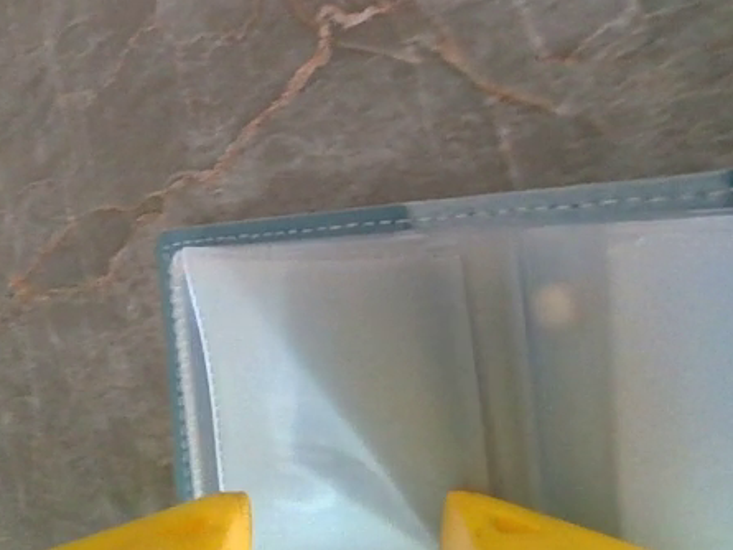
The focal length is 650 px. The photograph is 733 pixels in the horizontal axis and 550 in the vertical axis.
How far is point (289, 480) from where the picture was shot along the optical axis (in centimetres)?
11.9

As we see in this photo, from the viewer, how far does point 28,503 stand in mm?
186

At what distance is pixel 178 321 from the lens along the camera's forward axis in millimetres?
136

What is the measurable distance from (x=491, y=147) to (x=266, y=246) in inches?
1.83

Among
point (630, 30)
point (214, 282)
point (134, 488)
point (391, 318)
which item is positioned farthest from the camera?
point (134, 488)

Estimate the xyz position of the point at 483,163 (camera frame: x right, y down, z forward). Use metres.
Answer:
(0.017, -0.016, 0.095)

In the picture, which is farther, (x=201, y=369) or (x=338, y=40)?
(x=201, y=369)

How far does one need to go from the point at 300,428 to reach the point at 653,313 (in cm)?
6.3

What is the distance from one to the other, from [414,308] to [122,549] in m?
0.053

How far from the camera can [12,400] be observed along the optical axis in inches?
7.33

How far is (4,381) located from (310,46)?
0.144m

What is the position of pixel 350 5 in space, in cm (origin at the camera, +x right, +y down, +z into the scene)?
(-0.3, -4.4, 10.6)

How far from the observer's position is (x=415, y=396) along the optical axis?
102mm

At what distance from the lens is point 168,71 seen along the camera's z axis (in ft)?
0.438

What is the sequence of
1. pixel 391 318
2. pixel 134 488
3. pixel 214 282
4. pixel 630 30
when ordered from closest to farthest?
1. pixel 630 30
2. pixel 391 318
3. pixel 214 282
4. pixel 134 488

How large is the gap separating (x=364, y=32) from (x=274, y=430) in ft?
0.238

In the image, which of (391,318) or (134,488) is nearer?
(391,318)

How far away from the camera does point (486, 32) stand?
9.3 centimetres

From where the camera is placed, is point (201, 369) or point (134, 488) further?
point (134, 488)

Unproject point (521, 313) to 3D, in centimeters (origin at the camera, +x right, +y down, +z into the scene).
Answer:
(2.2, 0.6, 9.3)

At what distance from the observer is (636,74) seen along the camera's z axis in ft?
0.269

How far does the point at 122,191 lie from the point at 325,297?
6.5 centimetres

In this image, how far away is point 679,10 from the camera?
79mm
